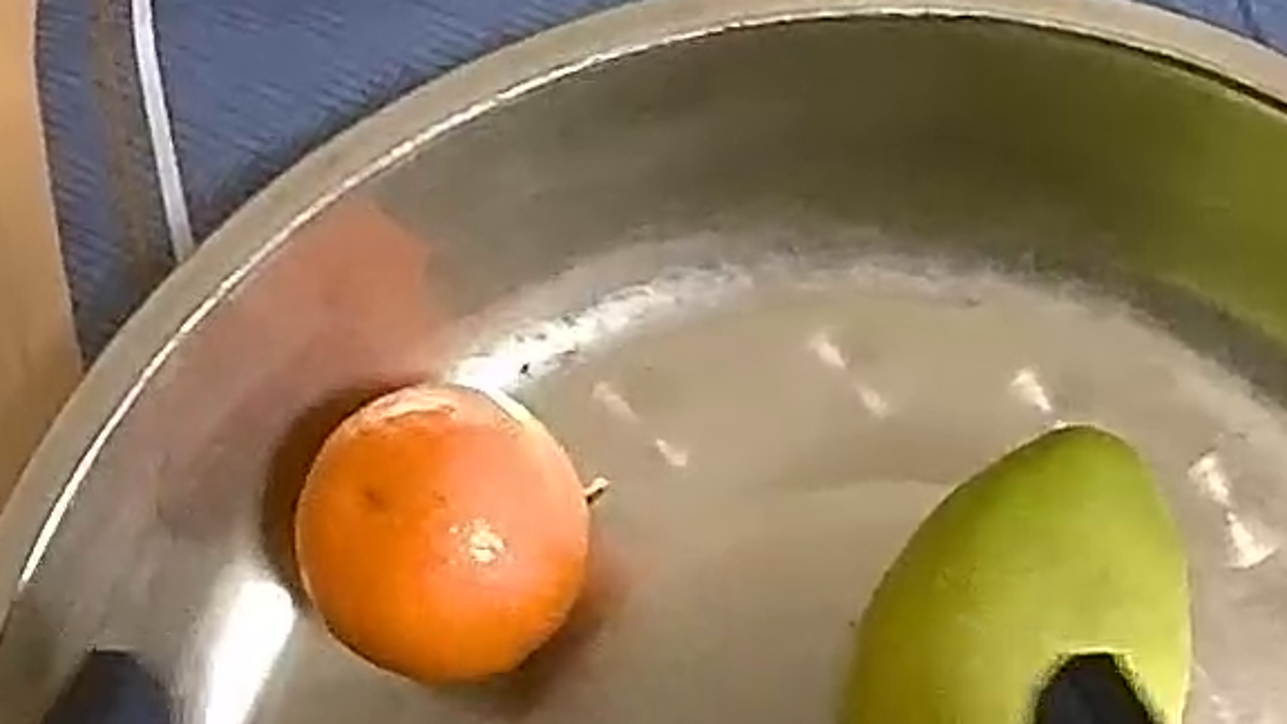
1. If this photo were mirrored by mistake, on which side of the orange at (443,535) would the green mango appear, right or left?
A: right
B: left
B: left
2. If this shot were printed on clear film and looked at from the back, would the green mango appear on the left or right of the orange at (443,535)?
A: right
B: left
B: left
